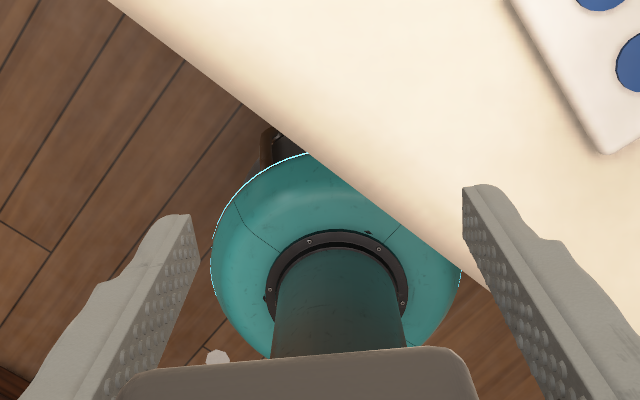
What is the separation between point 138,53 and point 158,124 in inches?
5.37

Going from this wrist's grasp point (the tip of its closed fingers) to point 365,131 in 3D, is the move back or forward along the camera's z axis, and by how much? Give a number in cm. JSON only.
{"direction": "forward", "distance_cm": 11.6}

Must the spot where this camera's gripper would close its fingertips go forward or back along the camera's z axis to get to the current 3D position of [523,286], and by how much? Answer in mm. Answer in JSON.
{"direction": "back", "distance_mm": 56}

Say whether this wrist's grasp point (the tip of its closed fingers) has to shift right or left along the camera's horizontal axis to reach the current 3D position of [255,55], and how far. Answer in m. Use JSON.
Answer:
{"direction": "left", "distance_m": 0.034}

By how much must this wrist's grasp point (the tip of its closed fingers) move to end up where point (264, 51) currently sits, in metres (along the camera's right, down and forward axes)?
(-0.029, -0.080, 0.101)

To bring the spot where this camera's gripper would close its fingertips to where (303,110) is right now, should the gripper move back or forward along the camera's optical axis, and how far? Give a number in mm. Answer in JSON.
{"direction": "forward", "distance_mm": 115}

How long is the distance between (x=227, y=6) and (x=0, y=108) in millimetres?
989

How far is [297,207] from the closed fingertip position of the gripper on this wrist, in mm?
539

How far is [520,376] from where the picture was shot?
1308 millimetres

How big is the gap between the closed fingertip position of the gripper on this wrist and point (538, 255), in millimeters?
66

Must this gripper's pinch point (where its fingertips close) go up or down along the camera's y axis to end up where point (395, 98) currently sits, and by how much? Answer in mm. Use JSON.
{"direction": "up", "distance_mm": 58}

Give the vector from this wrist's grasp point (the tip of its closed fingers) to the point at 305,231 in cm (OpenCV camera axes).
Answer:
(-2.1, 3.3, 55.1)

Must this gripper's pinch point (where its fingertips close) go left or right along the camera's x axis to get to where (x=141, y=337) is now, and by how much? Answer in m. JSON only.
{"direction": "left", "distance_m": 0.041}

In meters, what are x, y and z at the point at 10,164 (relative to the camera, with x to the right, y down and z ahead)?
(-0.620, -0.071, 1.108)

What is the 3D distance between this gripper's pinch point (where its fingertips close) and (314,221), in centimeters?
54.6

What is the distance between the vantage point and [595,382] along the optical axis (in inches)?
3.40

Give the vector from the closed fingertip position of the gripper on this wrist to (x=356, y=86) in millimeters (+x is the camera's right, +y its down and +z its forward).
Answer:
(16, -63, 104)

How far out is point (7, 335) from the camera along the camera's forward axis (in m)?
1.272

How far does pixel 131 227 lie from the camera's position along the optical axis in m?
1.161

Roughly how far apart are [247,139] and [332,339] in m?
0.624
